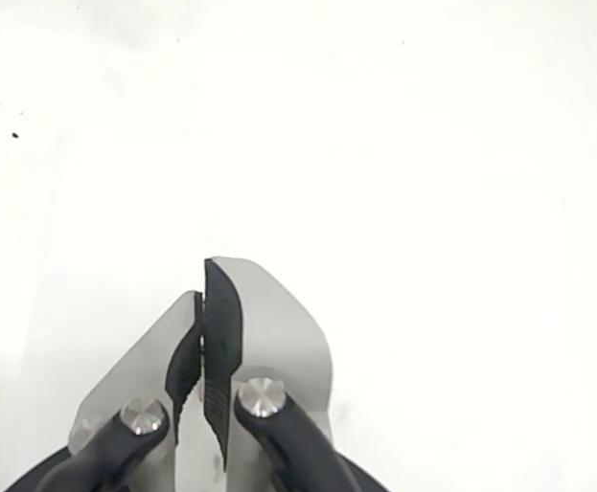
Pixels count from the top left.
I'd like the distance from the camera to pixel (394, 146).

20.3 centimetres from the camera.

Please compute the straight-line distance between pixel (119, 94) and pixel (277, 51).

Roughly 6.9 centimetres.

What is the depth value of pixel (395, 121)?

The camera is 20.7 centimetres from pixel (395, 121).

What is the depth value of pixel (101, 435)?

Looks like 6.8 centimetres.

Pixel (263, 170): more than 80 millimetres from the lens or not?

yes

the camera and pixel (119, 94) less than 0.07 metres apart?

no

